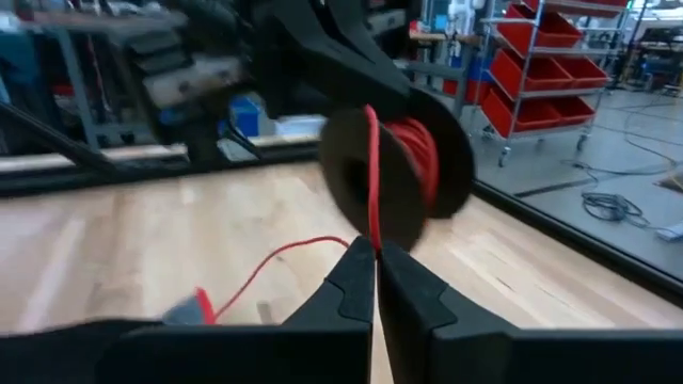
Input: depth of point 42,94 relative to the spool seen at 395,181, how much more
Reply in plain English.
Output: 164.5 centimetres, approximately.
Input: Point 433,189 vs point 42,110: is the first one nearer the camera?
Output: Yes
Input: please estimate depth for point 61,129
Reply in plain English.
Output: 192.3 centimetres.
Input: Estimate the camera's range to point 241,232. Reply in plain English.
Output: 41.0 centimetres, roughly.
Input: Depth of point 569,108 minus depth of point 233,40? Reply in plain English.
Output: Estimated 292.6 centimetres.
